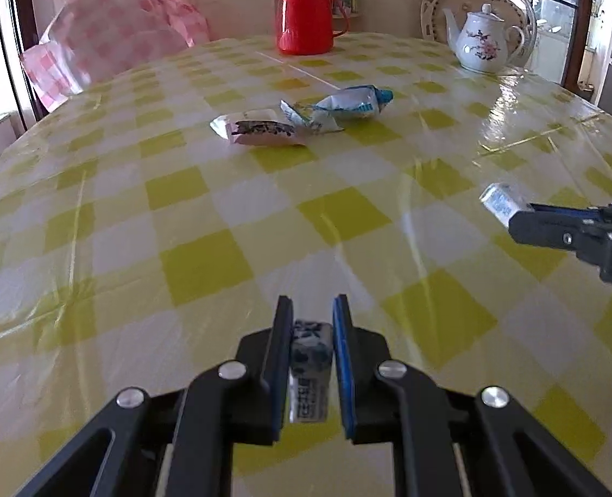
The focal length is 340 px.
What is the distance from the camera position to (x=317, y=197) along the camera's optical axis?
0.273 meters

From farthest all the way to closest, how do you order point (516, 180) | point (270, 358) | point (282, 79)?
point (282, 79), point (516, 180), point (270, 358)

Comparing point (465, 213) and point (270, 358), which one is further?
point (465, 213)

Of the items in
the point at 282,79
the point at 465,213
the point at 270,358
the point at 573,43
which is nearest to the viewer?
the point at 270,358

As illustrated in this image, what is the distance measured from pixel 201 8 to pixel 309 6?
857 millimetres

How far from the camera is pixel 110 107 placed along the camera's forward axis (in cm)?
49.1

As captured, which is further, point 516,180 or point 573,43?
point 573,43

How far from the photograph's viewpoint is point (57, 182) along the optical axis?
12.35 inches

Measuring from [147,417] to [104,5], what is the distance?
137.9 centimetres

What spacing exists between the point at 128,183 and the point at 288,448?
0.284 metres

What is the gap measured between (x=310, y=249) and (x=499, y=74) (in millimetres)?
736

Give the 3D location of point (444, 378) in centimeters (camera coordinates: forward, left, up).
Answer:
(15.7, -7.2, -7.0)

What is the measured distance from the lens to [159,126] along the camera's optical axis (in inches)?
15.76

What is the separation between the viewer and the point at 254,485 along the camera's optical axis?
4.81 inches

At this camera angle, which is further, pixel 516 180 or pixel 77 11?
pixel 77 11

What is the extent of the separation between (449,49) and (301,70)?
534 millimetres

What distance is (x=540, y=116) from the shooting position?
1.432 feet

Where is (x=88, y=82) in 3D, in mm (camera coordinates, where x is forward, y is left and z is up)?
(863, 757, 552)

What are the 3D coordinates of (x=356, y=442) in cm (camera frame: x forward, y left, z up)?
(6.8, -1.1, -4.5)

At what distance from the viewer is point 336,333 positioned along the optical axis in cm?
10.1

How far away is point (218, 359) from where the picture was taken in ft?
0.559

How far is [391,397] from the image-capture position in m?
0.073
